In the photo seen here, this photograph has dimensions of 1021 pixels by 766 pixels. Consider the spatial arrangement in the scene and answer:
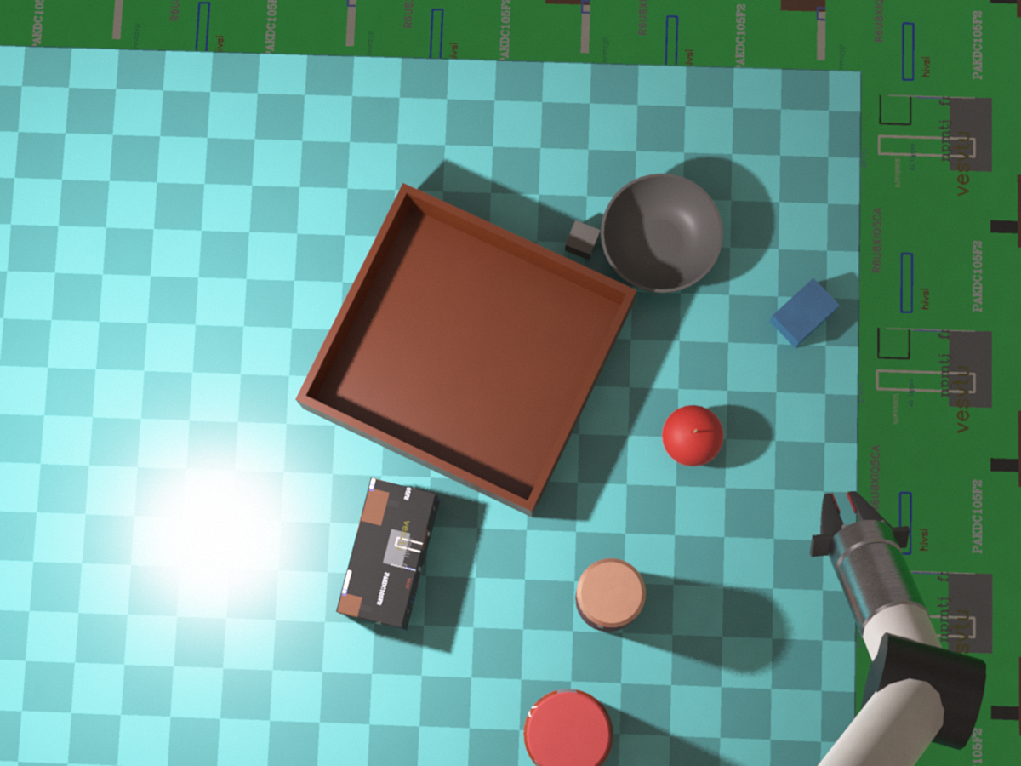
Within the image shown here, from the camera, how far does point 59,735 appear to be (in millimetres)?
2022

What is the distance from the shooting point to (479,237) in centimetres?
208.5

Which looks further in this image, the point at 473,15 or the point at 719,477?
the point at 473,15

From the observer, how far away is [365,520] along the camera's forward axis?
77.85 inches

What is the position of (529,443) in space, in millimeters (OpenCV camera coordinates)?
(20, 62, 2058)

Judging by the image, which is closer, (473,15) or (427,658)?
(427,658)

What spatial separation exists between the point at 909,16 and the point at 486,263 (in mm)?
1288

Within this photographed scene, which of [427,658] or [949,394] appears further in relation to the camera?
[949,394]

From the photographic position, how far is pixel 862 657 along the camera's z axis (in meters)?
2.954

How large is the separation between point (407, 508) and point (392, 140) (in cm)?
40.5

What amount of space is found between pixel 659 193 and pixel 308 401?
424 millimetres

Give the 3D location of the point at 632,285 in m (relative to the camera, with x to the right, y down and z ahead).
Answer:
(0.125, -0.099, 2.046)

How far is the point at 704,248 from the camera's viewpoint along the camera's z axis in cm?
207.5

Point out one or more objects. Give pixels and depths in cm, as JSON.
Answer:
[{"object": "block", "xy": [804, 312], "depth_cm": 204.5}, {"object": "can", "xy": [610, 595], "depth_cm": 191.3}]

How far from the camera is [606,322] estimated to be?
6.814ft

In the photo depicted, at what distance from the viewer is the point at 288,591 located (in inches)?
80.37

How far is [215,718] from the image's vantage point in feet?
6.634

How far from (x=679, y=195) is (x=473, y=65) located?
0.262 metres
